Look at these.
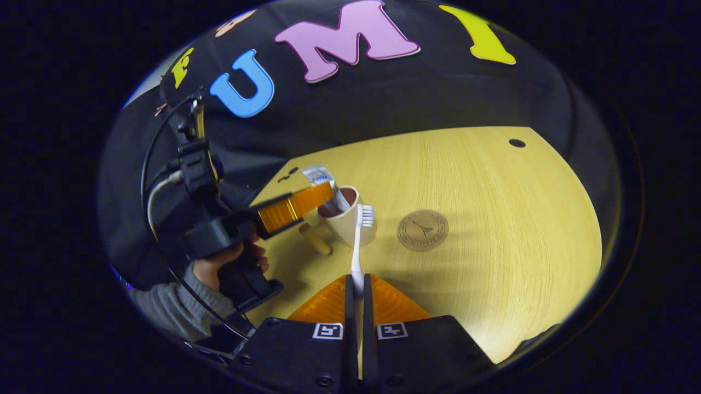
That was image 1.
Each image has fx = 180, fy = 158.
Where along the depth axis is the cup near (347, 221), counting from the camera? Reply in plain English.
26.1 centimetres.

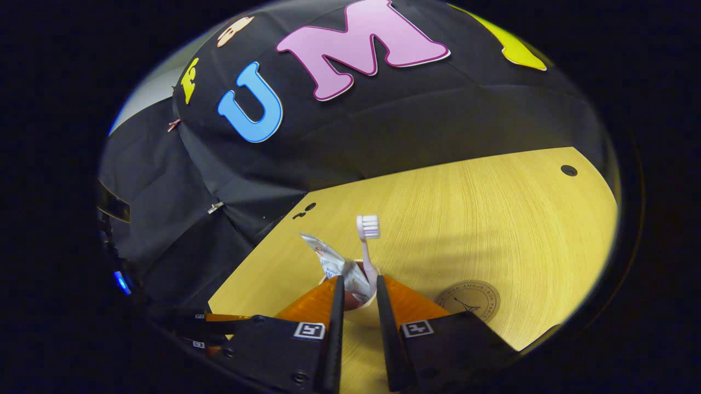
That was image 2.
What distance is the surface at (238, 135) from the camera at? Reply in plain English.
Its depth is about 56.9 centimetres.

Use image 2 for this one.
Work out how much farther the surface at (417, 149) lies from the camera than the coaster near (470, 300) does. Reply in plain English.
30.6 centimetres more distance.

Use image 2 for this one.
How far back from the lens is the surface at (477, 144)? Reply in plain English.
35.9 centimetres from the camera.

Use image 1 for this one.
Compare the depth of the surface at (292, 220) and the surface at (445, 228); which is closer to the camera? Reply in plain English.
The surface at (292, 220) is closer.

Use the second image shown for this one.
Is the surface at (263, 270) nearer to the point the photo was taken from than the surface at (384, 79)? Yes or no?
No.

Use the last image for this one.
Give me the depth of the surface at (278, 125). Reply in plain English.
Roughly 50.4 centimetres.

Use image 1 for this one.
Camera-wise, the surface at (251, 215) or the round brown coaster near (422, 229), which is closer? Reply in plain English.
Closer: the surface at (251, 215)

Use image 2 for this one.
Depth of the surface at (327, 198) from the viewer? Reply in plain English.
Maybe 63.5 centimetres.

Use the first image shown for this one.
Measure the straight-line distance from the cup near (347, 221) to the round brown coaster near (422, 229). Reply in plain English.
roughly 13.1 centimetres

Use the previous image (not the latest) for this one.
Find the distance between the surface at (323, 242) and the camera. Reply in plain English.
Around 30.1 centimetres.

